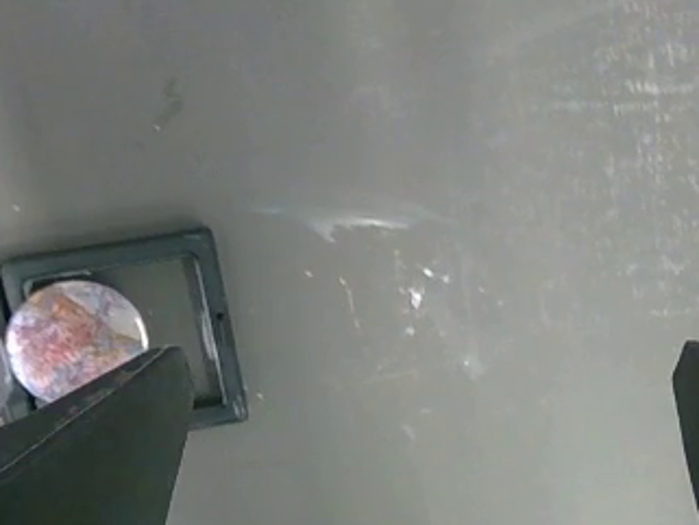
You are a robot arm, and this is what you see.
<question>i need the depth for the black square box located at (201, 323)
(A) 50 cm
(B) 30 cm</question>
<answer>(B)</answer>
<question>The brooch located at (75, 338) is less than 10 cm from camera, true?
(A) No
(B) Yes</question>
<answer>(A)</answer>
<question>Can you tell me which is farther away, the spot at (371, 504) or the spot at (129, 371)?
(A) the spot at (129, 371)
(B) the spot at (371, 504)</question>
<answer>(B)</answer>
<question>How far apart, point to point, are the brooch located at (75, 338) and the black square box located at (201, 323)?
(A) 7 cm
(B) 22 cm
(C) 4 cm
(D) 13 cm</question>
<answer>(C)</answer>
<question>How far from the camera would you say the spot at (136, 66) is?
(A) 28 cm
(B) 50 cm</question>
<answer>(A)</answer>
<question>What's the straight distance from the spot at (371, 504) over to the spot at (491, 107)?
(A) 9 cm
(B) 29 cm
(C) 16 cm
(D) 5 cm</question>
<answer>(C)</answer>
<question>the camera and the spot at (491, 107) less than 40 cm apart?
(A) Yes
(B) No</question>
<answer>(A)</answer>
